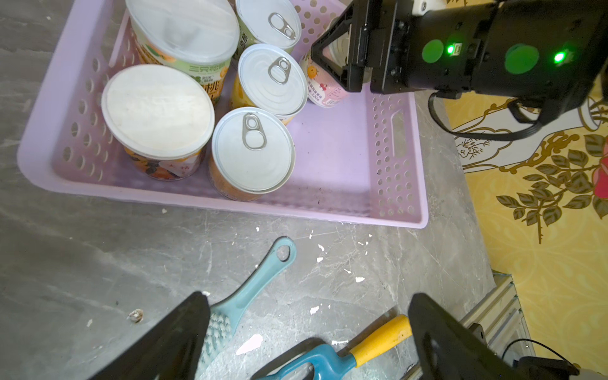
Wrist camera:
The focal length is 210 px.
[request] Depth to the point at (138, 306), please.
[reply] 17.6 centimetres.
[request] depth from camera for the point at (403, 229)
[reply] 36.1 centimetres.
[request] Compare the depth of the point at (196, 156) and the point at (554, 150); which is closer to the camera?
[reply] The point at (196, 156).
[request] In this image, which is closer: the point at (528, 297) or the point at (270, 170)?
[reply] The point at (270, 170).
[request] Has the point at (507, 56) got more than 6.1 centimetres of space between it and the camera? Reply YES or NO.
[reply] YES.
[request] Could you tell me how far apart the point at (528, 297) and the point at (403, 229) really are?
[reply] 42.0 centimetres.
